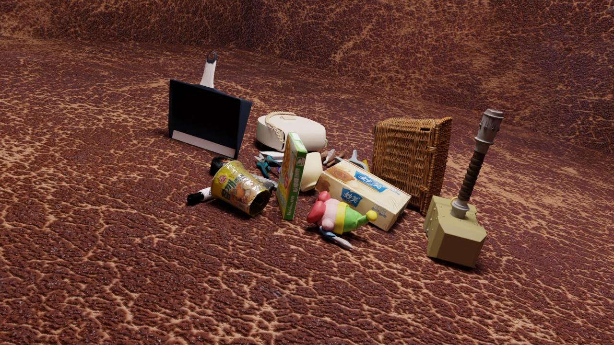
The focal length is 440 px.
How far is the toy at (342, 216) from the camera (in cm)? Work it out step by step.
Opposite edges: (320, 192), (375, 220)
Physical size parallel to the image plane ≈ 13.4 cm
Size in pixels = √((375 - 320)² + (220 - 192)²) = 62 px
Depth = focal length × physical size / size in pixels = 440 × 13.4 / 62 = 95.1 cm
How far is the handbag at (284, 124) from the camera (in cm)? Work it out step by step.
Opposite edges: (256, 131), (325, 131)
Physical size parallel to the image plane ≈ 22.5 cm
Size in pixels = 325 - 256 = 69 px
Depth = focal length × physical size / size in pixels = 440 × 22.5 / 69 = 143.5 cm
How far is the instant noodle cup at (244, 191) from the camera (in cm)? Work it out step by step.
Opposite edges: (218, 170), (260, 211)
Physical size parallel to the image plane ≈ 13.3 cm
Size in pixels = √((260 - 218)² + (211 - 170)²) = 59 px
Depth = focal length × physical size / size in pixels = 440 × 13.3 / 59 = 99.2 cm
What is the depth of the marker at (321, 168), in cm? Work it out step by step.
Opposite edges: (276, 170), (323, 169)
Physical size parallel to the image plane ≈ 13.2 cm
Size in pixels = √((323 - 276)² + (170 - 169)²) = 47 px
Depth = focal length × physical size / size in pixels = 440 × 13.2 / 47 = 123.6 cm
